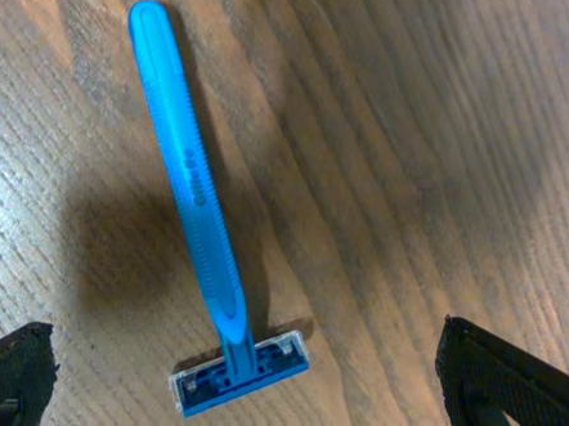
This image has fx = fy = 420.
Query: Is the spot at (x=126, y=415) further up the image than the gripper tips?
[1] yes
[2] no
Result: [2]
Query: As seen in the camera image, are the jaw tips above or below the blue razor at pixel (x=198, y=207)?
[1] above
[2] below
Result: [2]
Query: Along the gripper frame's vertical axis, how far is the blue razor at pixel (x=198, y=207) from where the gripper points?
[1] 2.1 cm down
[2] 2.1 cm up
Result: [2]
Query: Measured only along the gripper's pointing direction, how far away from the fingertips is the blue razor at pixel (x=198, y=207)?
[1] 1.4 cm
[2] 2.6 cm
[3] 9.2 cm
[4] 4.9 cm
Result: [2]
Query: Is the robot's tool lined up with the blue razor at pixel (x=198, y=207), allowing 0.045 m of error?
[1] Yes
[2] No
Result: [1]
